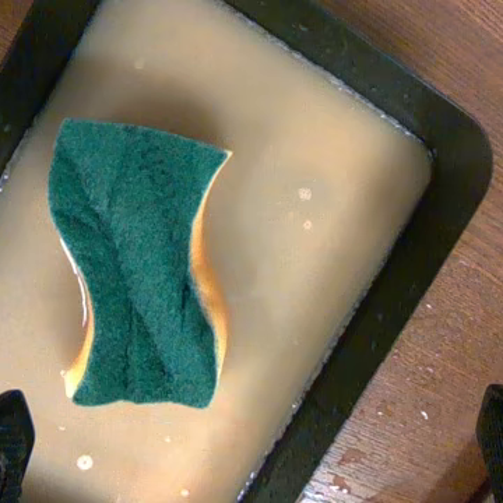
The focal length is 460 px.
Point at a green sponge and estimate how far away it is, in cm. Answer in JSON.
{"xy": [139, 266], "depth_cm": 18.5}
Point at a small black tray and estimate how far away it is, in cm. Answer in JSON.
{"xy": [426, 239], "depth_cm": 21.2}
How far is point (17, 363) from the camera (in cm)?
21.0
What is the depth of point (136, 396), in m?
0.190
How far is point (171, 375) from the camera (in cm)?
19.3
